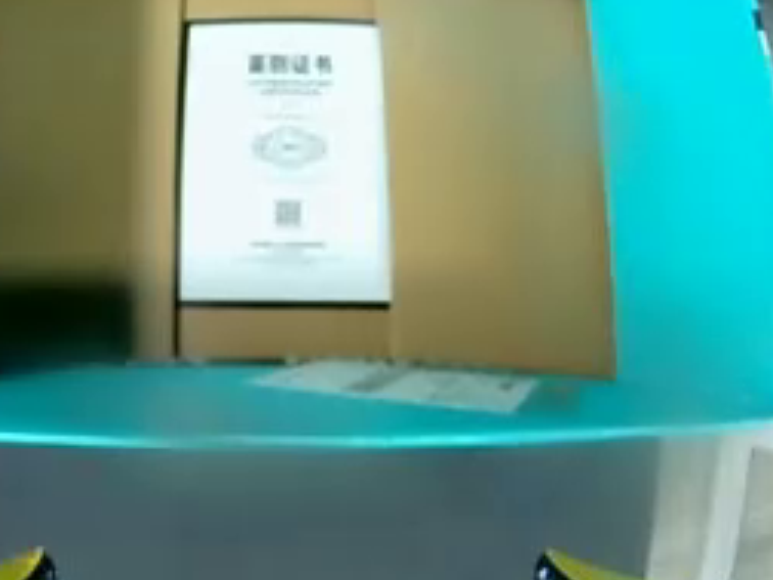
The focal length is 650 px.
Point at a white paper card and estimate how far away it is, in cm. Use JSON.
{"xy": [286, 225], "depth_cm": 34.5}
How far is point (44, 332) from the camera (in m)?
0.341
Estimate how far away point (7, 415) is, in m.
0.215
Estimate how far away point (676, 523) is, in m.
0.356
